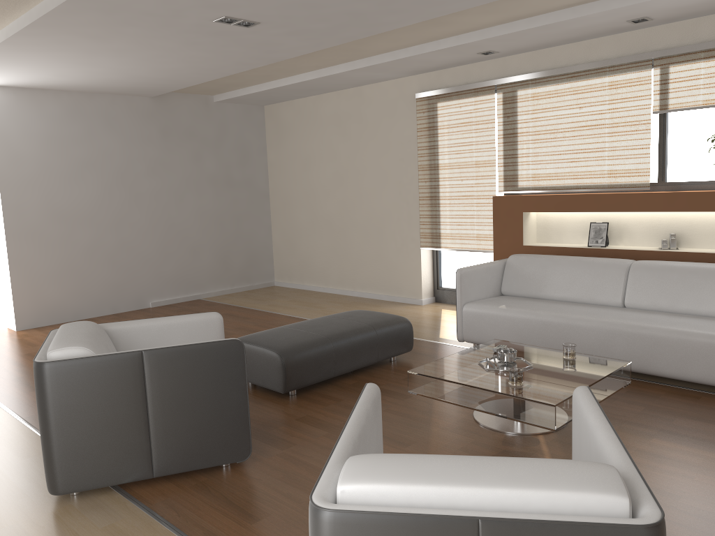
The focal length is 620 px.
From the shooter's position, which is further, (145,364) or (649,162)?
(649,162)

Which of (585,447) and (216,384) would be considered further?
(216,384)

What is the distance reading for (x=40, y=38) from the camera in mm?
4471

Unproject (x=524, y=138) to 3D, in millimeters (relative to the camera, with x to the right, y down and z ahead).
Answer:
(1568, -1215, 5808)

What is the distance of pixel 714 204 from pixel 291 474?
12.4 ft

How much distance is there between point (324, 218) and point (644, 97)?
4.09 metres

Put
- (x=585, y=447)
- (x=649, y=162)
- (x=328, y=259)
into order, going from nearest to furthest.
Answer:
(x=585, y=447)
(x=649, y=162)
(x=328, y=259)

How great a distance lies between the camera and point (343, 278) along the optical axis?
7829mm

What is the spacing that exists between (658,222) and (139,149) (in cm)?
562

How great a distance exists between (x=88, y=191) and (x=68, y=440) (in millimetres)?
4833

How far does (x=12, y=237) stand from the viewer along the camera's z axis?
6408 millimetres

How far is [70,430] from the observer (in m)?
2.72

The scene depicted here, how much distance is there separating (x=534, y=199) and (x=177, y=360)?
3.94 metres

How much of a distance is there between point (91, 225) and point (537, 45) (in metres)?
5.05

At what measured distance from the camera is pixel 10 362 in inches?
206

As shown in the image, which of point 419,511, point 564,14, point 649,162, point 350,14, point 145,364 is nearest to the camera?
point 419,511

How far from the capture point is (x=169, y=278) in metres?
7.69

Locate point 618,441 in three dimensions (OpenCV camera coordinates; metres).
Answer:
(0.68, 0.45, 1.62)

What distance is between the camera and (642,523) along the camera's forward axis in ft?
4.04

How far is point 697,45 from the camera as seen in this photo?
4681mm

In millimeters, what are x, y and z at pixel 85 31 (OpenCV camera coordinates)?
(-1904, -1659, 4334)

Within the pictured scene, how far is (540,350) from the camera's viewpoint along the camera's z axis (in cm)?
383

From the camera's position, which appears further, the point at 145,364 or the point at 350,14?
the point at 350,14
